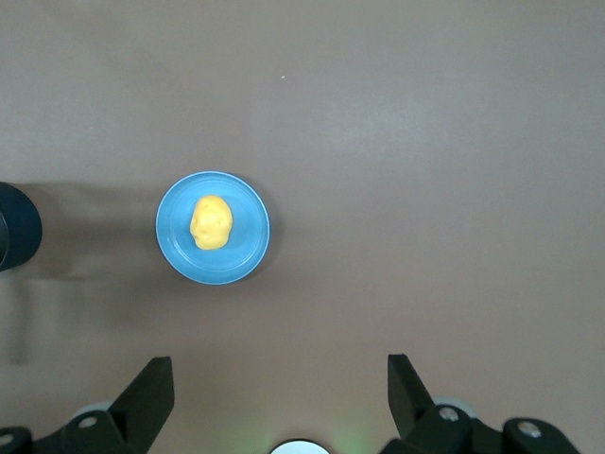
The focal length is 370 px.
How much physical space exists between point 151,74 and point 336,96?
0.31m

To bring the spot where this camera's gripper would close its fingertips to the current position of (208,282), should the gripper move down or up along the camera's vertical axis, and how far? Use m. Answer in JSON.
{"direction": "down", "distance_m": 0.034}

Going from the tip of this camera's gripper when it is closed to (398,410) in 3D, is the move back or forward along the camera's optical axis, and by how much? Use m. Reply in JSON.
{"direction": "back", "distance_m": 0.030}

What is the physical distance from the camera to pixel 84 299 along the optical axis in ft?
2.22

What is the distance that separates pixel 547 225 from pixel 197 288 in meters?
0.63

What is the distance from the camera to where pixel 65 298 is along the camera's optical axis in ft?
2.22

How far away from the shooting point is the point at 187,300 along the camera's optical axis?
67.1cm

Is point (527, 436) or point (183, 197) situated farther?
point (183, 197)

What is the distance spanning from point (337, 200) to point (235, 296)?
10.00 inches

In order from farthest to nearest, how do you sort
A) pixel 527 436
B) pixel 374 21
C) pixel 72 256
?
pixel 72 256, pixel 374 21, pixel 527 436

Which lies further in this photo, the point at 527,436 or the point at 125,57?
the point at 125,57

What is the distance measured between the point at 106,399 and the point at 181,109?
1.874ft

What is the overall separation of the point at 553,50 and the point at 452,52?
163mm

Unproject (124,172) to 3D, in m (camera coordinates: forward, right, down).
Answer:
(0.638, -0.317, -0.098)

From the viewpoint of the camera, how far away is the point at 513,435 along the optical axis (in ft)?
0.31

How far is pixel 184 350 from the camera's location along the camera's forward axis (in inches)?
26.99

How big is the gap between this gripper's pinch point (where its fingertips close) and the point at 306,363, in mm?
554

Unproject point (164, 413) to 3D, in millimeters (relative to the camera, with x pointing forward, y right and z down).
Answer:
(140, -54, 71)

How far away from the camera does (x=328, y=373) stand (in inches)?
26.95

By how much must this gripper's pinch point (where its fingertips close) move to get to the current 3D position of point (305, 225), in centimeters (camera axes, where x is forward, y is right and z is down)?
(48.0, 1.3, -6.5)

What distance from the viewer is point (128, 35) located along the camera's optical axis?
0.60m

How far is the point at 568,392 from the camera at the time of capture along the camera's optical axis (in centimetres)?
67.8

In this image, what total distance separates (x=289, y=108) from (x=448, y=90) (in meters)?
0.27

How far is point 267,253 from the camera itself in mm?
654

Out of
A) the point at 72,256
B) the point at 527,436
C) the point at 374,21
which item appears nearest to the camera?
the point at 527,436

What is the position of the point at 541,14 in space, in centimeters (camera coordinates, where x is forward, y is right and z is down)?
(58.1, 37.9, -34.3)

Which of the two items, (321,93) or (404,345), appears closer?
(321,93)
